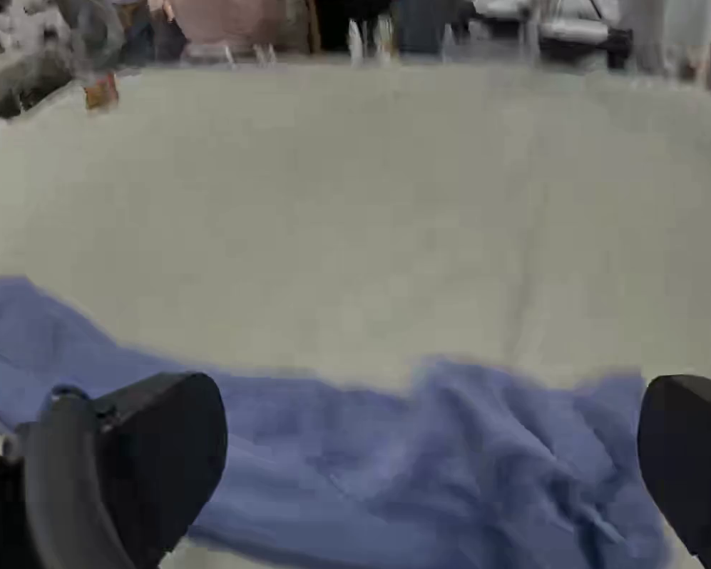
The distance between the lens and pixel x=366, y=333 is 35.0 cm.
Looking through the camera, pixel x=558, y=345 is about 30.9 cm away.
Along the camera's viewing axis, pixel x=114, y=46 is 142.7 cm out.
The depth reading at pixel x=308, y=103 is 75.8 cm.
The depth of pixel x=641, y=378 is 26.6 cm.
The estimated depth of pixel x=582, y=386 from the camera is 27.7 cm.
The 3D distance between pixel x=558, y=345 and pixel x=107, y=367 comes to 39.9 cm.
